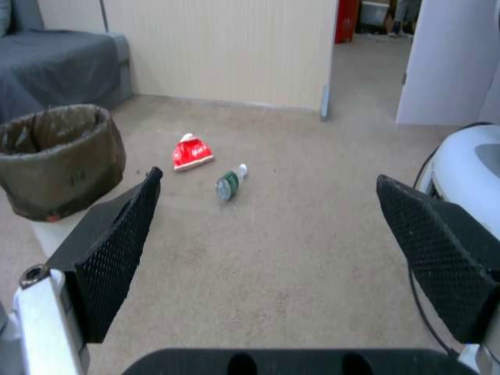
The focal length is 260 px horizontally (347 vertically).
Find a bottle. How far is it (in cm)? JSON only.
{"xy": [226, 186], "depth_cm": 82.8}
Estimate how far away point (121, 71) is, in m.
1.508
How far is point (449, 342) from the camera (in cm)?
52.1
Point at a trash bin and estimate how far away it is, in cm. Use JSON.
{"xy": [63, 152], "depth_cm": 53.2}
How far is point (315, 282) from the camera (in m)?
0.621
